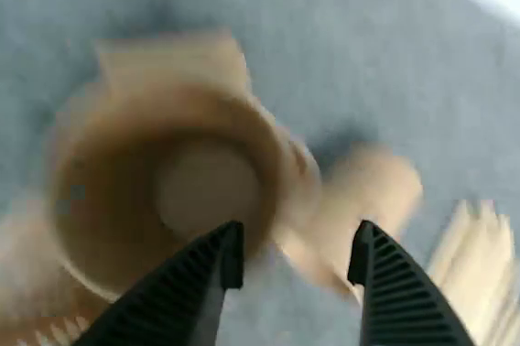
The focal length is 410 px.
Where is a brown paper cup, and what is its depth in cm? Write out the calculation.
Position in the image: (373, 185)
Opposite edges: (305, 277), (406, 162)
Apparent size = √((406 - 305)² + (277 - 162)²) = 153 px
Real size ≈ 10.9 cm
Distance from the camera = focal length × real size / apparent size = 410 × 10.9 / 153 = 29.2 cm
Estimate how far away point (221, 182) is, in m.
0.294
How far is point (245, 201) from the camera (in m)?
0.290
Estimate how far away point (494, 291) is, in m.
0.308
